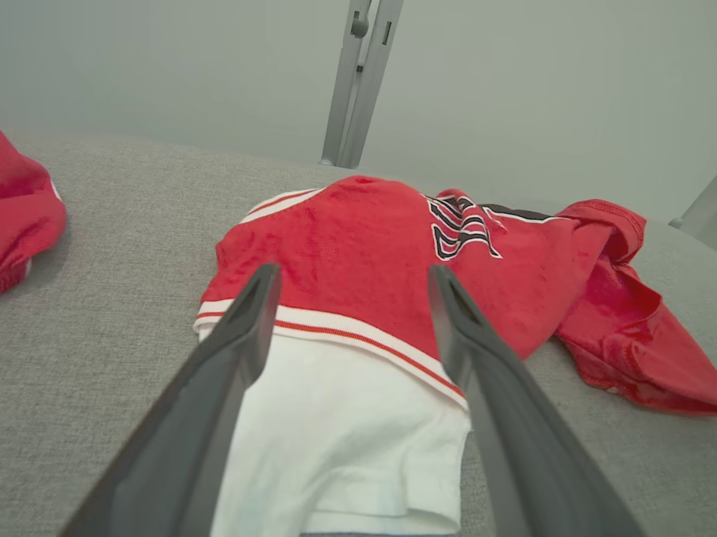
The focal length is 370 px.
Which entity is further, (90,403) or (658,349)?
(658,349)

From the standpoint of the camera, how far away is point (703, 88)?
0.77 metres

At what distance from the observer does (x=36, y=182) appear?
223mm

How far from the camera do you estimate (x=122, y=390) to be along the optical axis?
6.46 inches

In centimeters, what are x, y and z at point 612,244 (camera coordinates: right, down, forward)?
(19.2, -1.9, 27.9)

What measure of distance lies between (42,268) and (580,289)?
13.22 inches

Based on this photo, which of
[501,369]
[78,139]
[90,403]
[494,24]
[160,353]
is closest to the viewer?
[501,369]

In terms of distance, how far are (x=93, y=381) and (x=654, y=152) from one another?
3.696 feet

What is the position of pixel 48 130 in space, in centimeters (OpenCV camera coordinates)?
(-30.8, -13.7, 33.7)

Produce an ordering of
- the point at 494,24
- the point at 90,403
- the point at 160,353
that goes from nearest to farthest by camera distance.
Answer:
1. the point at 90,403
2. the point at 160,353
3. the point at 494,24

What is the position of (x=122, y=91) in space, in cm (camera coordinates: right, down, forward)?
(-40.4, -30.5, 58.9)

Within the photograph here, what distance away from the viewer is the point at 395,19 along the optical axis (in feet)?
1.91

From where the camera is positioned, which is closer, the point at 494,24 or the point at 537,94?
the point at 494,24

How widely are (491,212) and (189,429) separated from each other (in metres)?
0.27

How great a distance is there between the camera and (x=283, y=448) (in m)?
0.16

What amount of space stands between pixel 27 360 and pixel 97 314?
3.6 cm

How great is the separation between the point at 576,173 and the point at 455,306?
0.94 metres

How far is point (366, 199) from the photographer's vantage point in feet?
0.77

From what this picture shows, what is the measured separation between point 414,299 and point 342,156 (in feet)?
1.91

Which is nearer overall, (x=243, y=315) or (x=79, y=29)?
(x=243, y=315)

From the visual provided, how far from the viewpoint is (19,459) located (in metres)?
0.14

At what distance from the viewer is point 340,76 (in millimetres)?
637

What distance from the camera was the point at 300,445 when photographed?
162mm
